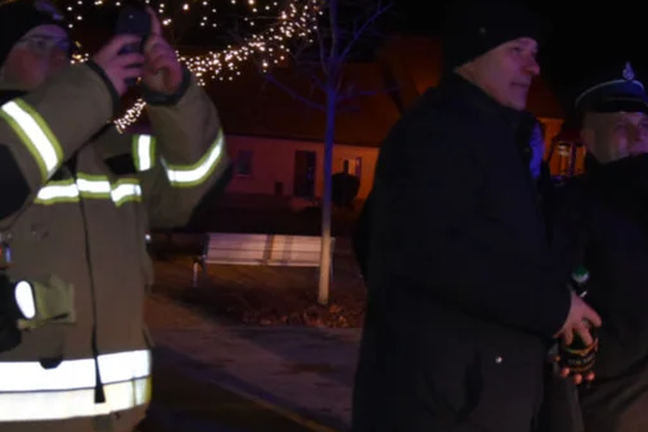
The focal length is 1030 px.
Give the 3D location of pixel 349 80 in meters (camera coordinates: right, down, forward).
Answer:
(0.88, -4.74, 36.45)

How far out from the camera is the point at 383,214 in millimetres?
2843

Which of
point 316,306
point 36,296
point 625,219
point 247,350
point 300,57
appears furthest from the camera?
point 300,57

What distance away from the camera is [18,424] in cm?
252

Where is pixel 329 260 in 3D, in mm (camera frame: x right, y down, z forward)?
(77, 584, 13542)

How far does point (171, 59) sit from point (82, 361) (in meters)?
0.82

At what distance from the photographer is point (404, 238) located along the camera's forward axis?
275cm

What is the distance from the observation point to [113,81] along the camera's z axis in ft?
8.46

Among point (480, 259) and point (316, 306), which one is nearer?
point (480, 259)

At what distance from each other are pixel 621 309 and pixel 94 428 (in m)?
1.76

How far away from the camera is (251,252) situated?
48.5ft

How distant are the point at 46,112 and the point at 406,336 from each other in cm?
108

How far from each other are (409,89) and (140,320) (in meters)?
36.1

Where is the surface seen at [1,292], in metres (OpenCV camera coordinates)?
(-0.76, 0.18, 2.46)

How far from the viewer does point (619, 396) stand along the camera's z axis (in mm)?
3385

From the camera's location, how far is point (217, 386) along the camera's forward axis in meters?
8.69

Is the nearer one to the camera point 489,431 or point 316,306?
point 489,431

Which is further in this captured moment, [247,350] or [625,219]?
[247,350]

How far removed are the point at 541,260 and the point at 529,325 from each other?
218 millimetres

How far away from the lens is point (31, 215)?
8.59ft

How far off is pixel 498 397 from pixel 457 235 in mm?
444

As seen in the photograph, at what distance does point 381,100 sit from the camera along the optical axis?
40.5 m

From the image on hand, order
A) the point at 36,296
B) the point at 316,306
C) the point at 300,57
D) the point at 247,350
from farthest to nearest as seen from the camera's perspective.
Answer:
1. the point at 300,57
2. the point at 316,306
3. the point at 247,350
4. the point at 36,296
